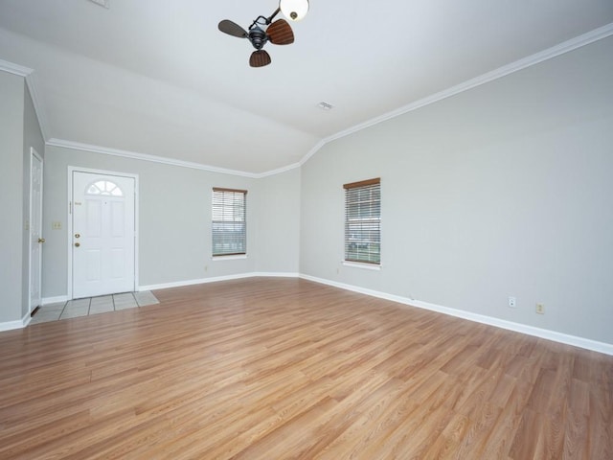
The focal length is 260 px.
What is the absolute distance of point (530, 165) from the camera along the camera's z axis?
308 centimetres

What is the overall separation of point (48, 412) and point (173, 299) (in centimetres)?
287

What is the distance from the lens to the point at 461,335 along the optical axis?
303 centimetres

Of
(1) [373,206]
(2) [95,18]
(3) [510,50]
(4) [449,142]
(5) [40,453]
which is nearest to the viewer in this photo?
(5) [40,453]

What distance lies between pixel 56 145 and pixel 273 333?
485cm

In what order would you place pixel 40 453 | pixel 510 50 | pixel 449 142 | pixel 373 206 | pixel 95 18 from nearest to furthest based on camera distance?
1. pixel 40 453
2. pixel 95 18
3. pixel 510 50
4. pixel 449 142
5. pixel 373 206

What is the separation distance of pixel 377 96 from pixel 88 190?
5.27 meters

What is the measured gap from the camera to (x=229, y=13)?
2443 millimetres

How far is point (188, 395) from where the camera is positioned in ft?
6.30

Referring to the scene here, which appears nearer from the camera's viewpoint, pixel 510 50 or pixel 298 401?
pixel 298 401

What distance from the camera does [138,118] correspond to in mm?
4191

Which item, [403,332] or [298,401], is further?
[403,332]

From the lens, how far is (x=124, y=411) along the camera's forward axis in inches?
68.7

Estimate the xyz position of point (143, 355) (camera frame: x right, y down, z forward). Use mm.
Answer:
(-1626, 1244, 2541)

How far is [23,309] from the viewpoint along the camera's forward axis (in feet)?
10.6

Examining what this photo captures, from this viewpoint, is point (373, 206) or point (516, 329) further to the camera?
point (373, 206)

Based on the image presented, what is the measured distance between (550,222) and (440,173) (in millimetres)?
1439

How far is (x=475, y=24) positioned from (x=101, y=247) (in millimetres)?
6394

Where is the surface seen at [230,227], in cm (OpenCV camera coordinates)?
(-195, -6, 655)

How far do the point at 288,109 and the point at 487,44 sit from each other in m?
2.75

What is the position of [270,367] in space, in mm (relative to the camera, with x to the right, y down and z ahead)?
(-326, 1249, 2320)

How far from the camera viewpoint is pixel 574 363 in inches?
95.4

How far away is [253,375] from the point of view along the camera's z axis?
2.20 metres
